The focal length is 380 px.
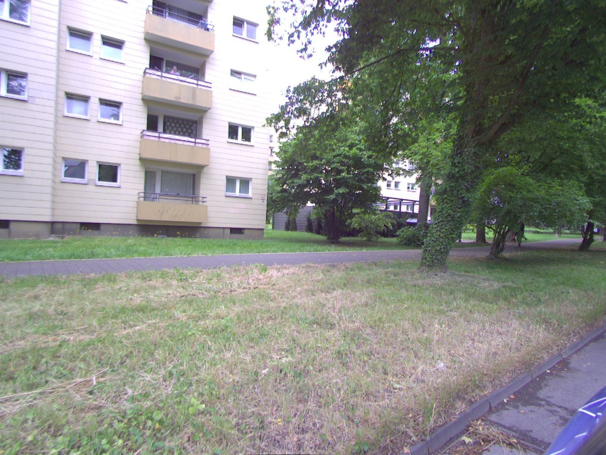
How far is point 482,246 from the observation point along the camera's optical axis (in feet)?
65.8

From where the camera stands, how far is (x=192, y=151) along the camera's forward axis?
17.2 meters

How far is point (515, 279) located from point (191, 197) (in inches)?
580

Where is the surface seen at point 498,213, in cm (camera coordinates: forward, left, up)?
(1087, -554, 39)

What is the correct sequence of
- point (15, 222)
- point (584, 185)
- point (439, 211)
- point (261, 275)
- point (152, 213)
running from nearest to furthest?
point (261, 275), point (439, 211), point (584, 185), point (15, 222), point (152, 213)

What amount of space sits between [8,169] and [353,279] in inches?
524

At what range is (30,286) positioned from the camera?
5551mm

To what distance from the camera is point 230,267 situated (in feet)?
28.2

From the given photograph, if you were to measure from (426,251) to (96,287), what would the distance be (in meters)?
6.83

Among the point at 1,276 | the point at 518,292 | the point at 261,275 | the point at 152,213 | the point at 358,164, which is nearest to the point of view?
the point at 1,276

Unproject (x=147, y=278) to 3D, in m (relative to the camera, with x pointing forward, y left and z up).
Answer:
(6.76, 2.84, -0.90)

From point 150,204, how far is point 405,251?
11.0 m

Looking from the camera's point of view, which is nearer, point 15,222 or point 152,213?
point 15,222

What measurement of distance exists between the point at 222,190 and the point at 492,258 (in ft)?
40.3

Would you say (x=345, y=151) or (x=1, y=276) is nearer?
(x=1, y=276)

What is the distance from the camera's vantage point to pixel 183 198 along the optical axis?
18550mm

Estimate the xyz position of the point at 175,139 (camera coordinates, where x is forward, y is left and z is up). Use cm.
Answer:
(1687, 579, 383)

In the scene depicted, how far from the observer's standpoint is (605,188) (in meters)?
12.8

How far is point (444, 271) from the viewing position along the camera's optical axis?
856 cm

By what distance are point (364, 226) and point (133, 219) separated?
42.1 feet

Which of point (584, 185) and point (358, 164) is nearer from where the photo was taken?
point (584, 185)

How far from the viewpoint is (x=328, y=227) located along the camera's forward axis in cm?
1990

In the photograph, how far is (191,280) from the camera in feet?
22.3
